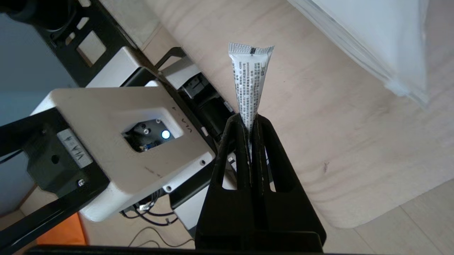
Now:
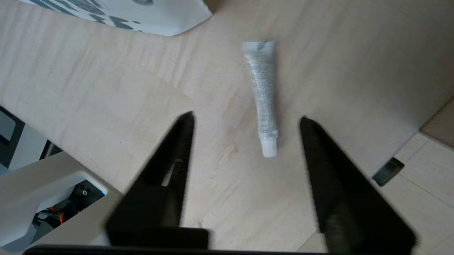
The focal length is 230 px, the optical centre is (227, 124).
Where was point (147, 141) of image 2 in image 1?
[311, 87]
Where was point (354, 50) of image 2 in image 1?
out of view
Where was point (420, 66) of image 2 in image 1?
out of view
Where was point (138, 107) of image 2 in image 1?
[316, 57]
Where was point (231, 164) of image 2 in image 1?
[379, 122]
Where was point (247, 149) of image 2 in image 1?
[398, 112]
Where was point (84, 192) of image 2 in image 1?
[146, 131]
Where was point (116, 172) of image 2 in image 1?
[267, 106]
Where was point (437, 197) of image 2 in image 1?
[428, 236]
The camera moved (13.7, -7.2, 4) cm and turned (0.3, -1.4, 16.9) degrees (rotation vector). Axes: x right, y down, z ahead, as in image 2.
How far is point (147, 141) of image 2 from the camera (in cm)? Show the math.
Same point in image 1: (311, 87)
Lens distortion: small
Without the rotation = (311, 87) rotated by (-0.3, 1.4, -16.9) degrees = (303, 64)
Shift in x = 303 - 147 = 156 px
Pixels from centre = 303 - 227 = 76 px
Depth = (focal length * move right - pixels from centre * move ahead) / shift = (230 * 13.7 - 76 * 4) / 156 = (3151 - 304) / 156 = 2847 / 156 = 18.2 cm
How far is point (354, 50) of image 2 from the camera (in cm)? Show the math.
Same point in image 1: out of view, so can't triangulate
Depth ≈ 13.3 cm
